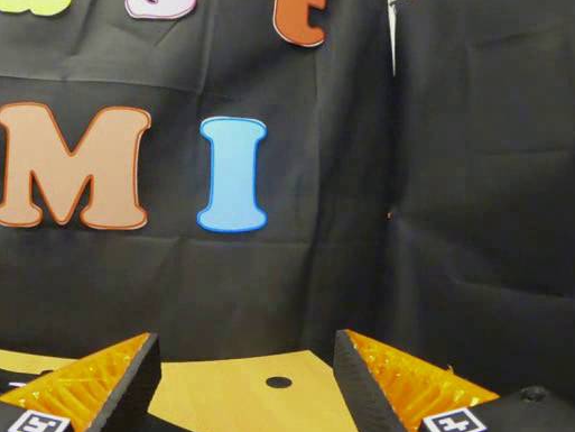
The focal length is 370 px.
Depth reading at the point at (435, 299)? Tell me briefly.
1.032 m or so.
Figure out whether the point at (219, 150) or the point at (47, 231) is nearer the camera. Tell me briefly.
The point at (47, 231) is the nearer one.
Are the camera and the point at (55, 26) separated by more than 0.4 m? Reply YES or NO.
YES
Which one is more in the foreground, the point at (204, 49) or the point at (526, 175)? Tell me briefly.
I'd say the point at (526, 175).
